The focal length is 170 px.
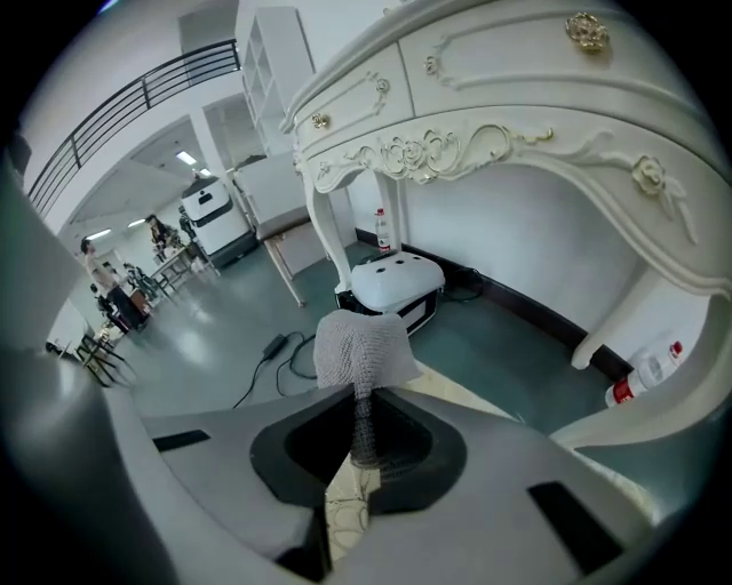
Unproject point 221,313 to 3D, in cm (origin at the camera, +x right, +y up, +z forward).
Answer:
(-105.3, -13.4, 103.8)

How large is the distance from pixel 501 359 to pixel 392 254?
0.552 m

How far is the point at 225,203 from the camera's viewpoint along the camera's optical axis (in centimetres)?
150.9

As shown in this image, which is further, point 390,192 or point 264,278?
point 264,278

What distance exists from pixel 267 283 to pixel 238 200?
1.524 meters

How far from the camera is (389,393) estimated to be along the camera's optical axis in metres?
0.090

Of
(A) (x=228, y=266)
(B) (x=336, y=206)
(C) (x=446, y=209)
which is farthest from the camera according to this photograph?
(A) (x=228, y=266)

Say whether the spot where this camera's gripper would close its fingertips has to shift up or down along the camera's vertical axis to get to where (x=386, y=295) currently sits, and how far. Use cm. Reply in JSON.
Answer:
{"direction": "up", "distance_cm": 5.3}

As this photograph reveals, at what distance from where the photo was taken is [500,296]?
2.008 feet

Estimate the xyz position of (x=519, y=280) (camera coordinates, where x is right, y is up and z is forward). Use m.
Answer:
(0.578, 0.056, 0.520)

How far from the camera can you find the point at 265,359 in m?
0.663

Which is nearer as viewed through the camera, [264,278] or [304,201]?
[304,201]

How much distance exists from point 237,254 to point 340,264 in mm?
1860

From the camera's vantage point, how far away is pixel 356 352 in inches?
4.10

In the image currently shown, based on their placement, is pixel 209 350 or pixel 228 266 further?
pixel 228 266

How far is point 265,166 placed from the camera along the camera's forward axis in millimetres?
751

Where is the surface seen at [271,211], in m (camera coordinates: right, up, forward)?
(-0.559, 0.496, 0.891)

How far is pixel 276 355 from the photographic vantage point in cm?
68.3

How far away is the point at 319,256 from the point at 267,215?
0.477 m

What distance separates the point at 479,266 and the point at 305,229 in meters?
0.771

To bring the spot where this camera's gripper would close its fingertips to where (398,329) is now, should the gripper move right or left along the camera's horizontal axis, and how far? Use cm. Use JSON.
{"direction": "right", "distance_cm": 3.0}

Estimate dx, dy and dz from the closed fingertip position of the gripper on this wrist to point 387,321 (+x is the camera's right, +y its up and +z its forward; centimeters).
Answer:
(2.2, 3.4, 1.3)

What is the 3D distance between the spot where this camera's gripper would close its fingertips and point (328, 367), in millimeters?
19

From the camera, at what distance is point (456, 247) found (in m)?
0.696

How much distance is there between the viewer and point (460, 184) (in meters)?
0.530

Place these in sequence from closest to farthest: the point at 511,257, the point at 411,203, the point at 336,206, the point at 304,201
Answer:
1. the point at 511,257
2. the point at 411,203
3. the point at 304,201
4. the point at 336,206

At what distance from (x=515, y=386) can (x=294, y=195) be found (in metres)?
1.366
